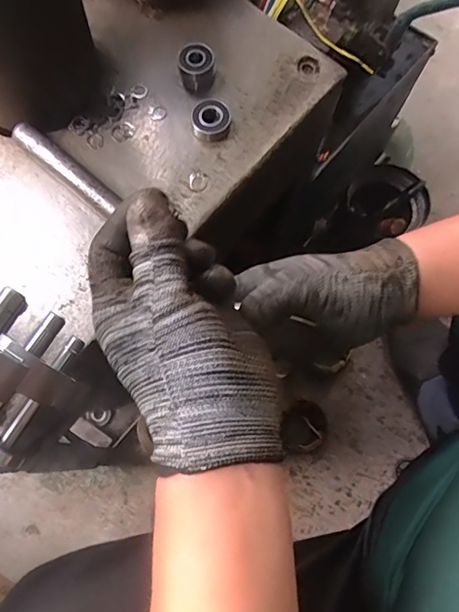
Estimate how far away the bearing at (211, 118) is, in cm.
39.9
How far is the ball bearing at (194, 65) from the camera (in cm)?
40.5
